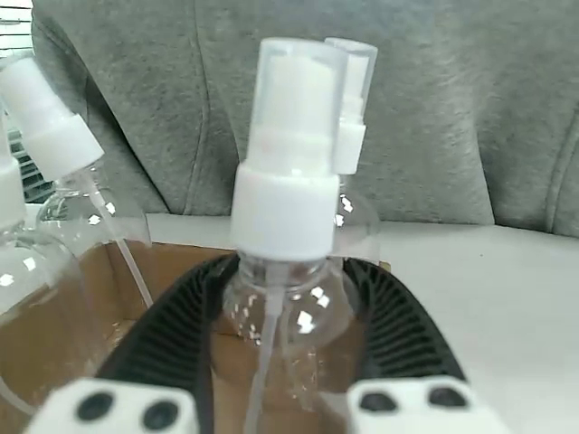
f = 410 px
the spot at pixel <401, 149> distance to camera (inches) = 9.6
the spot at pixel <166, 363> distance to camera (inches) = 3.4
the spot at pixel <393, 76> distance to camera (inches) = 8.3
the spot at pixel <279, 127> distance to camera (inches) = 3.8
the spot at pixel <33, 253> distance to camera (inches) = 5.1
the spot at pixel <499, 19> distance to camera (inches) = 7.1
